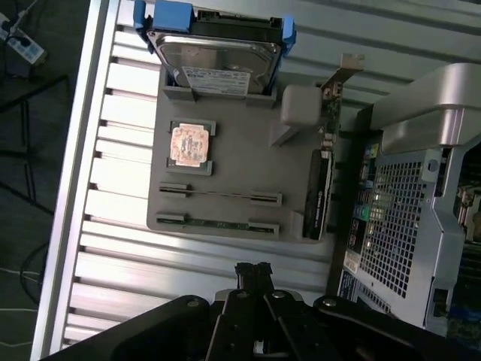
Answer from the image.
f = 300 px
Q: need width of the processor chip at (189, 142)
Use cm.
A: 4.3 cm
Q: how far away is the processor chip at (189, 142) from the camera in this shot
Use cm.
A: 34.6 cm
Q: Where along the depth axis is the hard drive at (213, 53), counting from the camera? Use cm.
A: 22.9 cm
